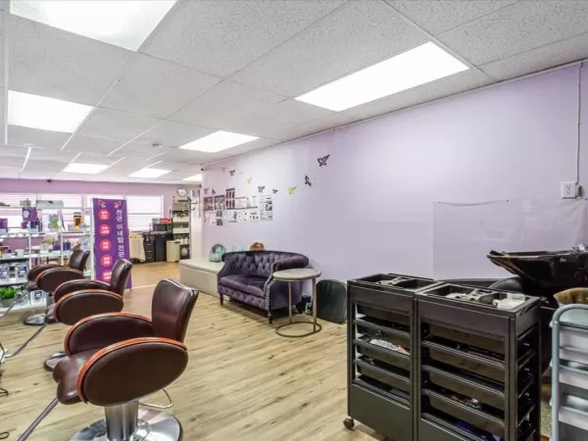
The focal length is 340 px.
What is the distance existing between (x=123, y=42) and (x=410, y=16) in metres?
1.79

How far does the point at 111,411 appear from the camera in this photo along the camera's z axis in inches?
75.3

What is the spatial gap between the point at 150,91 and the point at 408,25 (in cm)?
220

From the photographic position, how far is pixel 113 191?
1054cm

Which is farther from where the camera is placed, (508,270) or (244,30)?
(508,270)

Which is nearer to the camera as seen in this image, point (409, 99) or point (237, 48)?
point (237, 48)

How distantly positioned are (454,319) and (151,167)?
7.13 metres

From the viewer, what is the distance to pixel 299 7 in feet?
6.07

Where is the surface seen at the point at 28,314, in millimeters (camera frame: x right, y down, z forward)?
(-3745, 1321, 4692)

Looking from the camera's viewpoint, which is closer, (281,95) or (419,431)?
(419,431)

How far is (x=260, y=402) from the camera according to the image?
2.49 meters

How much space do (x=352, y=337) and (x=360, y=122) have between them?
2.80 m

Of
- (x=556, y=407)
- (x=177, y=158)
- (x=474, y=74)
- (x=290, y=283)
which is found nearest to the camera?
(x=556, y=407)

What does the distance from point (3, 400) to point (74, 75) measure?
253 centimetres

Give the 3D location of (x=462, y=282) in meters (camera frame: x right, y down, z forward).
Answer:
(1.39, 0.52, 2.81)

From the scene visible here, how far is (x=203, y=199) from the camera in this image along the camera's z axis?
7.20m

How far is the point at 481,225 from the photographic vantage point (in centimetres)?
311

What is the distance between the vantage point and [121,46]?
2.22 metres

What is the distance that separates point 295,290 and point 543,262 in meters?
2.82

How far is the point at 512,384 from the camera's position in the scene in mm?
1535

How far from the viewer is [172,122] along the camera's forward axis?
3.98 meters

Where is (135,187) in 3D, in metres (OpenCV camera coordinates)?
(-5.17, -1.07, 10.90)

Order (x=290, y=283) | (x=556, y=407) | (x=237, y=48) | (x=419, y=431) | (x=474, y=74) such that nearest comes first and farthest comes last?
(x=556, y=407) < (x=419, y=431) < (x=237, y=48) < (x=474, y=74) < (x=290, y=283)
